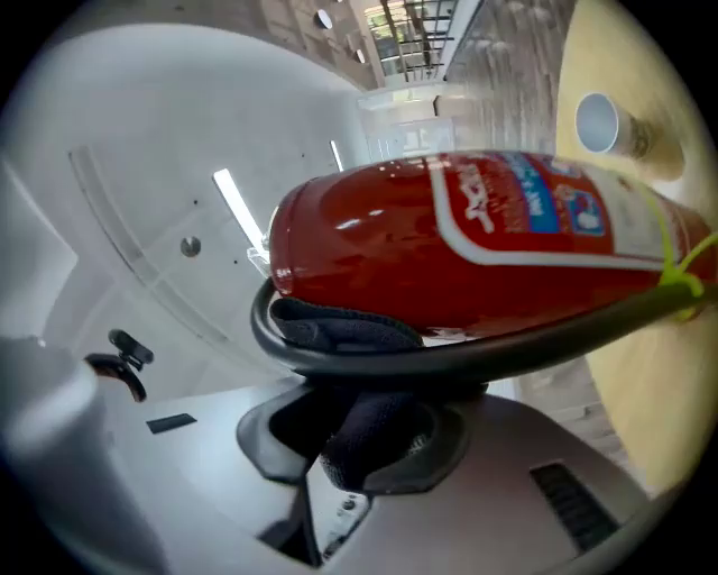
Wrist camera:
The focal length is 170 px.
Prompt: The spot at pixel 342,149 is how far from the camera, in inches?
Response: Around 166.1 in.

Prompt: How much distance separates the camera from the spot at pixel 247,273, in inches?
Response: Maybe 102.0 in.

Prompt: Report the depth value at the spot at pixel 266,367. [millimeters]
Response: Depth: 2637 mm.

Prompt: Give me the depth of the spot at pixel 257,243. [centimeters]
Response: Close to 185.6 cm.

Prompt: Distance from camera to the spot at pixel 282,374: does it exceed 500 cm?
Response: Nope

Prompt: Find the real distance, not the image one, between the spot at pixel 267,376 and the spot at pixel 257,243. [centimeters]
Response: Looks like 232.2 cm.

